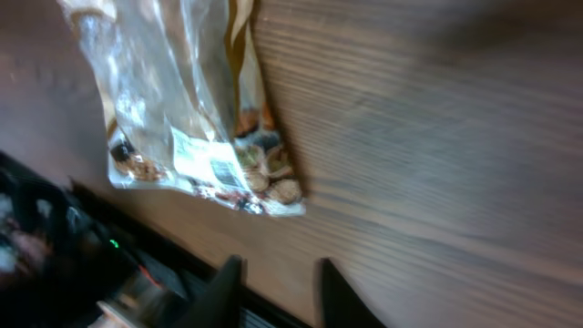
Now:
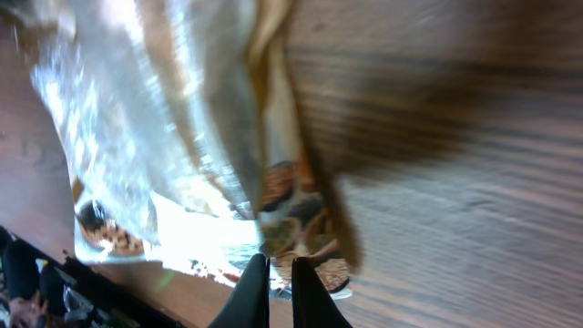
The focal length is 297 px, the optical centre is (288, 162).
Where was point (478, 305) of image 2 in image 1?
[369, 186]
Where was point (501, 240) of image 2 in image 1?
[376, 129]
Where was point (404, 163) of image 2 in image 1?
[316, 72]
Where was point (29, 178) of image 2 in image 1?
[42, 102]
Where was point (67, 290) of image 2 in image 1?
[74, 208]
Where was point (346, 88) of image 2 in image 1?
[277, 14]
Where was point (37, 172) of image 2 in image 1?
[50, 96]
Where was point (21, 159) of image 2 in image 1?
[36, 84]
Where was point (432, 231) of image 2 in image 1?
[336, 126]
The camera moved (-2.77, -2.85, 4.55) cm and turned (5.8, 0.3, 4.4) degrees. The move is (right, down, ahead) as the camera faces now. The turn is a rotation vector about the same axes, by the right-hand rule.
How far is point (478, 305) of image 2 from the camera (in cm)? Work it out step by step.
Match in image 1: (369, 186)
Lens distortion: small
Corrected for the turn = (369, 186) rotated by (-5.8, -0.3, -4.4) degrees = (371, 210)
Shift in x = 371 − 478 = -107 px
Pixels from centre = 371 − 288 = 83 px
Depth = (focal length × move right − pixels from centre × move ahead) ÷ shift = (297 × (-2.77) − 83 × 4.55) ÷ (-107) = (-822.69 − 377.65) ÷ (-107) = -1200.34 ÷ (-107) = 11.2 cm
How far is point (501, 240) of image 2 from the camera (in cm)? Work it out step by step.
Match in image 1: (376, 129)
Lens distortion: small
Corrected for the turn = (376, 129) rotated by (-5.8, -0.3, -4.4) degrees = (372, 153)
Shift in x = 372 − 501 = -129 px
Pixels from centre = 372 − 288 = 84 px
Depth = (focal length × move right − pixels from centre × move ahead) ÷ shift = (297 × (-2.77) − 84 × 4.55) ÷ (-129) = (-822.69 − 382.2) ÷ (-129) = -1204.89 ÷ (-129) = 9.3 cm
